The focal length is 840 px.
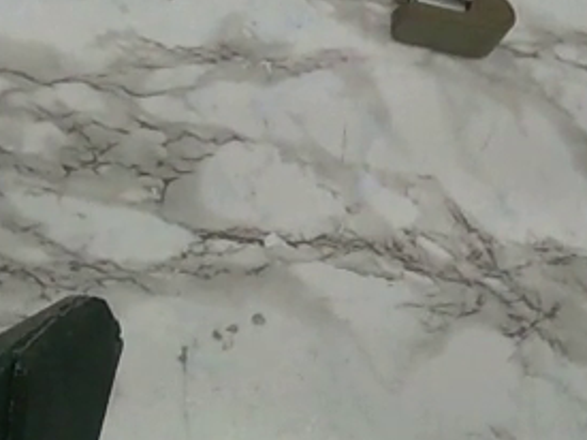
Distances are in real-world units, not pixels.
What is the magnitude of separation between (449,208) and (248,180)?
102 mm

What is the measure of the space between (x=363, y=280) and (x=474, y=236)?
6.6 cm

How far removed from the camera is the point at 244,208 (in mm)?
383

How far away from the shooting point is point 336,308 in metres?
0.377

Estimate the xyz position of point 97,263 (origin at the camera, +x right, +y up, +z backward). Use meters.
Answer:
(-0.080, -0.018, -0.355)

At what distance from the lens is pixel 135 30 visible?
15.77 inches

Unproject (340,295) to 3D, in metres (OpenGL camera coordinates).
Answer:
(0.022, -0.034, -0.380)

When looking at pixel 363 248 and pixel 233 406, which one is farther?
pixel 363 248

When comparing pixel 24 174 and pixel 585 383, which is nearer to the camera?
pixel 24 174

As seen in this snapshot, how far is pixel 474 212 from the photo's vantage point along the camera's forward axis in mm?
417

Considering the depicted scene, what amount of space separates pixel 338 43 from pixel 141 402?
20.4 centimetres

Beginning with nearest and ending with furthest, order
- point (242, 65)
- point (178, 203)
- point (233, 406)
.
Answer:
point (233, 406) < point (178, 203) < point (242, 65)

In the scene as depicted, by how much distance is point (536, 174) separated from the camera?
1.432 ft

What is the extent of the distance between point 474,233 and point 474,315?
0.042m

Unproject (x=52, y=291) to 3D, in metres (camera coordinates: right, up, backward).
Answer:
(-0.095, -0.028, -0.347)

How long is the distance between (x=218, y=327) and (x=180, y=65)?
127mm

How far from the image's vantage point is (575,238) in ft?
1.406

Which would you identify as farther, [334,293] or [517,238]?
[517,238]

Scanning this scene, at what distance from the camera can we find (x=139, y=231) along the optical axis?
0.365m

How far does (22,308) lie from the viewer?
1.118 ft

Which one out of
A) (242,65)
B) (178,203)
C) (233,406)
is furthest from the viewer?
(242,65)

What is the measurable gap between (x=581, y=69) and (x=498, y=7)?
75 millimetres

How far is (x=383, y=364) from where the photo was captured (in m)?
0.374
